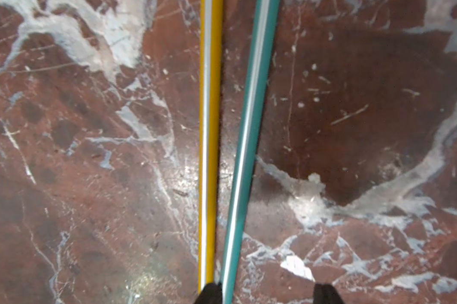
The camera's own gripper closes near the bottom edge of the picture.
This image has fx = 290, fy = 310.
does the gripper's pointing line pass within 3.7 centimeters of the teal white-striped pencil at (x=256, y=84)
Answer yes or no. No.
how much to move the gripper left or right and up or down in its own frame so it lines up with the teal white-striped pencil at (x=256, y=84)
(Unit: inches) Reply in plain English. Aligning the claw with the teal white-striped pencil at (x=256, y=84) in gripper coordinates takes 0.2 inches to the left and 2.2 inches up.
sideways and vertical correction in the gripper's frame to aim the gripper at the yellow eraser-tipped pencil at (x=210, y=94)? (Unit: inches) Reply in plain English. In the gripper's own frame, pointing the fingers straight at the yellow eraser-tipped pencil at (x=210, y=94) calls for a shift of 0.8 inches to the left and 2.0 inches up.
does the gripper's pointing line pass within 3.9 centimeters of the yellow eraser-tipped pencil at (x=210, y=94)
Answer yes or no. No.
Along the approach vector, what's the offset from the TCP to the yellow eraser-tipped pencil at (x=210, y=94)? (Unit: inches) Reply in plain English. The approach-axis offset between the TCP and the yellow eraser-tipped pencil at (x=210, y=94) is 1.4 inches.
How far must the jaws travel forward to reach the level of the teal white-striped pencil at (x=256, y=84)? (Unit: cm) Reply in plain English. Only counting the approach direction, the teal white-striped pencil at (x=256, y=84) is forward of the fingertip plane by 3.5 centimeters.
